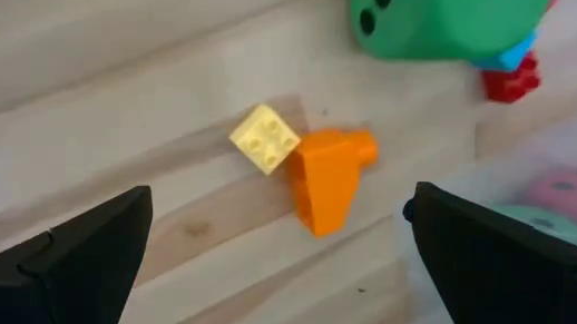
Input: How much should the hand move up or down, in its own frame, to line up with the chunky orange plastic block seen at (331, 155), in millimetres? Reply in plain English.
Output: In the gripper's own frame, the vertical correction needed to align with the chunky orange plastic block seen at (331, 155) is 35 millimetres down.
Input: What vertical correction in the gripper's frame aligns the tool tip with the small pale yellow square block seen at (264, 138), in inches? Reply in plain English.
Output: The up/down offset of the small pale yellow square block seen at (264, 138) from the tool axis, in the tool frame, is 0.9 inches down.
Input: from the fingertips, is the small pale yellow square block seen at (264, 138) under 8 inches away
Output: yes
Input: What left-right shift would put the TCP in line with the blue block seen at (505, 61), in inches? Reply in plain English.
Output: To be in line with the blue block seen at (505, 61), the fingertips should slide 6.8 inches to the right.
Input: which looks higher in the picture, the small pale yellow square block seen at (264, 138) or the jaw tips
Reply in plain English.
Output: In the picture, the small pale yellow square block seen at (264, 138) appears higher than the jaw tips.
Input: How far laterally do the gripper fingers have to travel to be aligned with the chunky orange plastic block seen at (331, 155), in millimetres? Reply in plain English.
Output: To be in line with the chunky orange plastic block seen at (331, 155), the fingertips should slide 43 millimetres to the right.
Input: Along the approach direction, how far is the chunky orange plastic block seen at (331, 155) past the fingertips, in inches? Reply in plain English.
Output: Projected onto the approach axis, the distance from the fingertips to the chunky orange plastic block seen at (331, 155) comes to 4.5 inches.
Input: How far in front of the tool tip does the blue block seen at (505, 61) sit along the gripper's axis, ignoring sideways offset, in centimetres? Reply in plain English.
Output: The forward distance from the fingertips along the tool axis to the blue block seen at (505, 61) is 15.9 centimetres.
